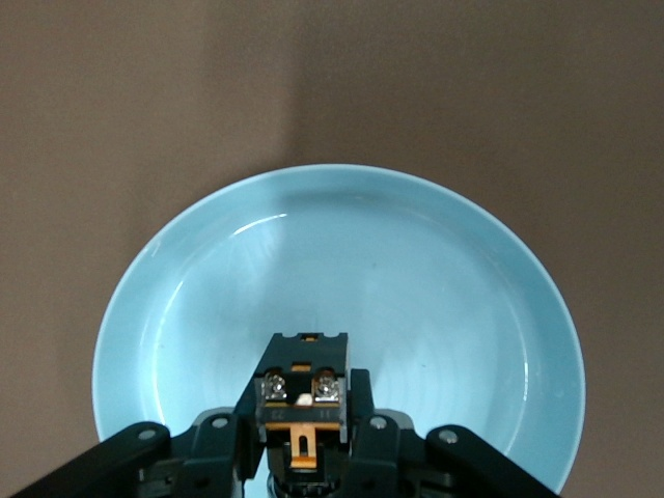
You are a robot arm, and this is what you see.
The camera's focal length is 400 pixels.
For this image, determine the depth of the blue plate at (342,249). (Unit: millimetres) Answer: 153
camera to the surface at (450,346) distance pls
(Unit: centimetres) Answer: 16.0
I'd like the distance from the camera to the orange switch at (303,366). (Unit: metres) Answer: 0.123
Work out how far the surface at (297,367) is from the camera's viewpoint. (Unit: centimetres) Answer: 12.2
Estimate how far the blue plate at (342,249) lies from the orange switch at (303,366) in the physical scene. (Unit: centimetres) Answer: 4.9
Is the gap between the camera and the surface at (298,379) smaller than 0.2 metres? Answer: Yes.
